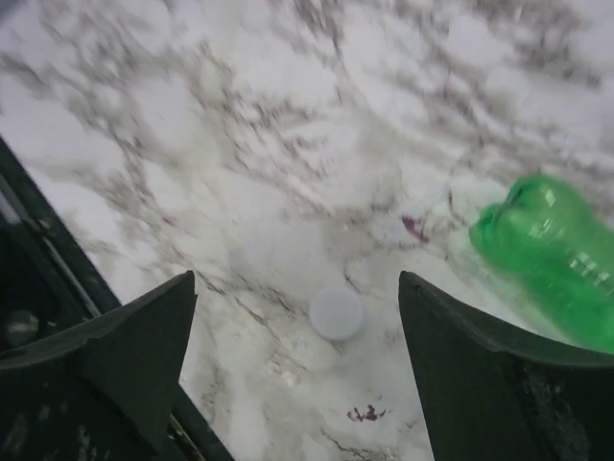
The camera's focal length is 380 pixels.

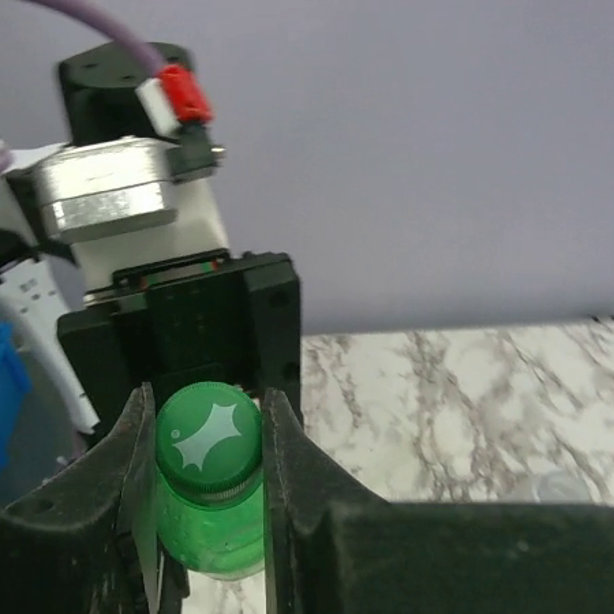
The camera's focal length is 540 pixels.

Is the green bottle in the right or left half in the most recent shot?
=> Left
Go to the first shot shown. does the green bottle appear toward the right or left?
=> Right
